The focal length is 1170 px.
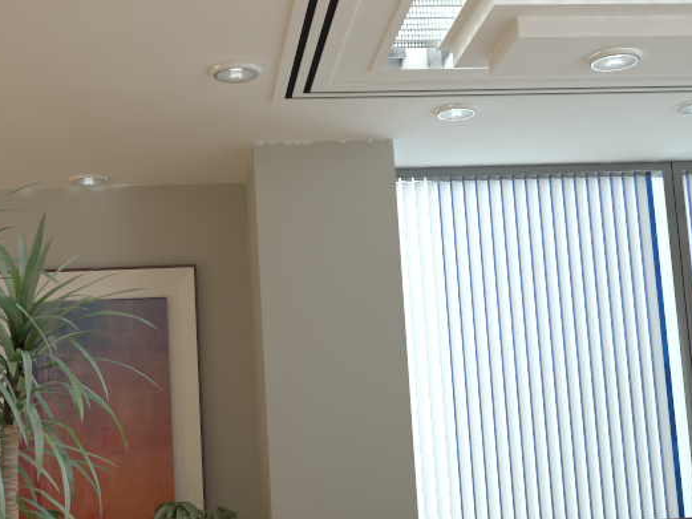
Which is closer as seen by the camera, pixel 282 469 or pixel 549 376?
pixel 282 469

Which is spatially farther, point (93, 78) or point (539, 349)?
point (539, 349)

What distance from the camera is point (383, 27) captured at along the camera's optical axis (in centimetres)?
494

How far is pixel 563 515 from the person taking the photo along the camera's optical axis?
283 inches

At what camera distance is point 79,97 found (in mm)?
5607

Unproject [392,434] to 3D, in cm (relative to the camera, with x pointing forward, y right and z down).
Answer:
(637, 25, 96)

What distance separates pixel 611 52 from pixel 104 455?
393 cm

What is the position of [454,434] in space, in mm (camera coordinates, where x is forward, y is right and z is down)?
(7200, 672, 1083)

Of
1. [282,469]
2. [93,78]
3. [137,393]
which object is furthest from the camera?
[137,393]

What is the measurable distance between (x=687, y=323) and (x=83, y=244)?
3826mm

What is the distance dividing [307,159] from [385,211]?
20.7 inches

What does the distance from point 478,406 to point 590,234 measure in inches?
53.4

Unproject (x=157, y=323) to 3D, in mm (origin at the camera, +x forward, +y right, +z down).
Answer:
(7201, -1161, 394)

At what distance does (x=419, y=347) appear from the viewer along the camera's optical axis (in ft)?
23.8

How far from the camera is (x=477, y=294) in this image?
7.36 m

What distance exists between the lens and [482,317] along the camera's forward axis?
24.1 feet

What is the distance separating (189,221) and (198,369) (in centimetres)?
95

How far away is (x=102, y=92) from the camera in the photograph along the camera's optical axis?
5551 mm

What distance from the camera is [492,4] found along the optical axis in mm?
4534

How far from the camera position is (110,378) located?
23.3ft

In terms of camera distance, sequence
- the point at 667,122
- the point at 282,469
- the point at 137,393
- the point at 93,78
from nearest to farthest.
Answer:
the point at 93,78 < the point at 282,469 < the point at 667,122 < the point at 137,393

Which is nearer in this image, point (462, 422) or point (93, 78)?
point (93, 78)

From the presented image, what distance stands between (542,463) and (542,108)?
2.30m
